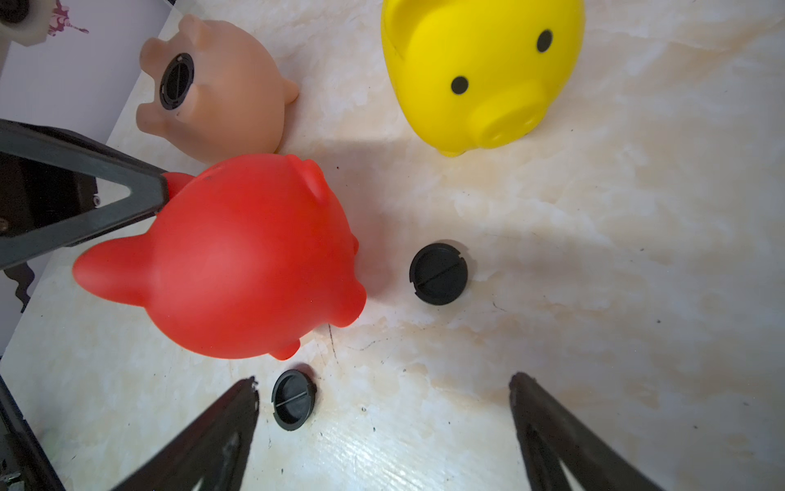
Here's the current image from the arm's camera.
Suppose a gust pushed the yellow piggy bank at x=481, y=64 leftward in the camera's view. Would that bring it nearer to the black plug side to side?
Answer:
yes
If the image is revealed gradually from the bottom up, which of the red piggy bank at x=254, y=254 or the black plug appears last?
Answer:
the black plug
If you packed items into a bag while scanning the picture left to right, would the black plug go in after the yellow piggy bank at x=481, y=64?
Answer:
no
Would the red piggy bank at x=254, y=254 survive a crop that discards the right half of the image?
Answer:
yes
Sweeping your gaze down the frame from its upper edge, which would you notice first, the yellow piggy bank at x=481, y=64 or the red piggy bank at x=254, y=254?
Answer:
the yellow piggy bank
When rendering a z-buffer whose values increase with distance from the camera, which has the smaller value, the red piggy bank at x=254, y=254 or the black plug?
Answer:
the red piggy bank
